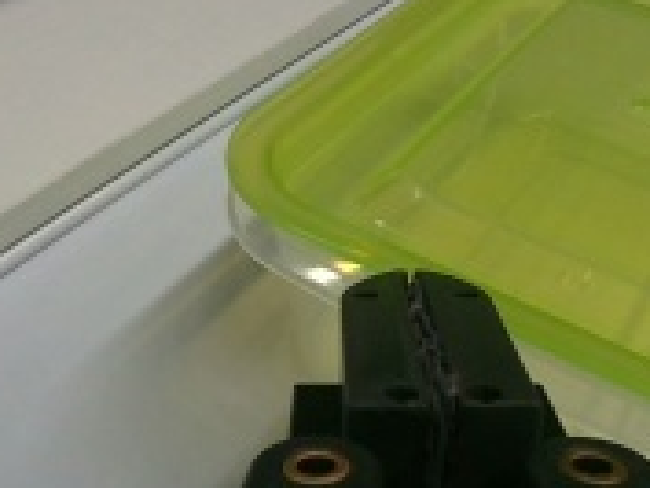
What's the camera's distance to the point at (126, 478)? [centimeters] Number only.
13.8
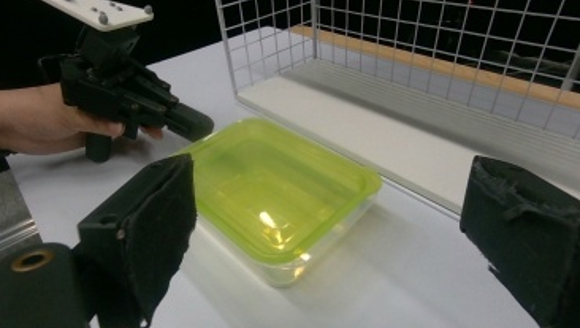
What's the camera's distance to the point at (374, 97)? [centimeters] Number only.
41.6
